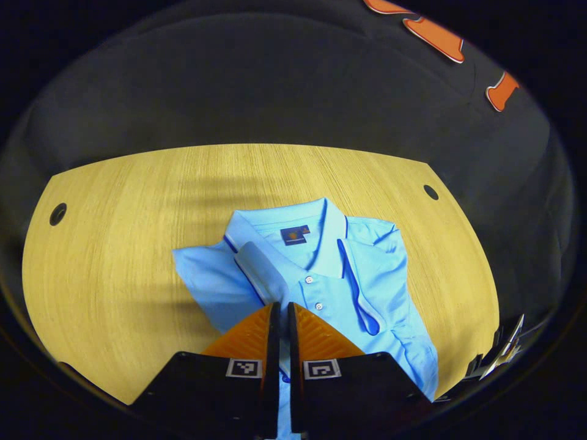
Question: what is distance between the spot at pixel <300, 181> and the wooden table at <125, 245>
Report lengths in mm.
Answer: 306

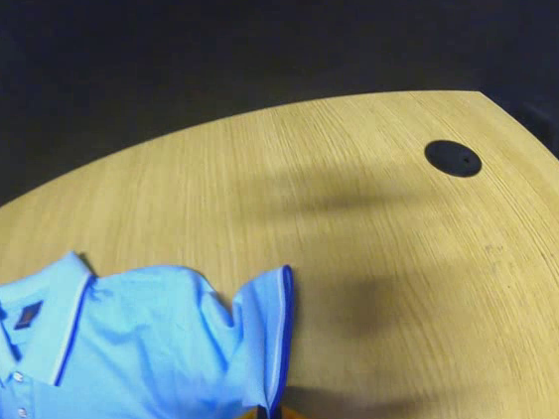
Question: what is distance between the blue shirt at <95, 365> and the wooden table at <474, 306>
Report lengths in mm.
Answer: 245

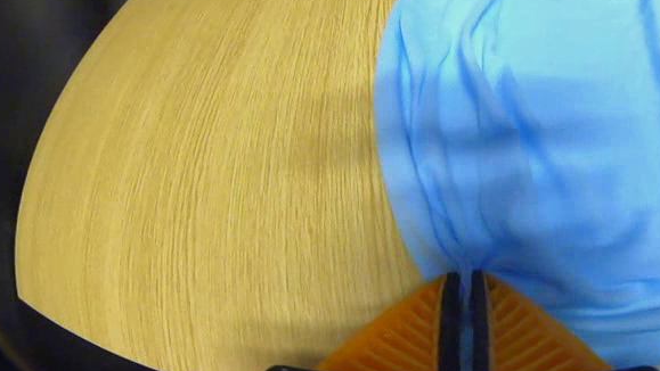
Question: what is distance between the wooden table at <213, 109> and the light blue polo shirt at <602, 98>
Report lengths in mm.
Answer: 265

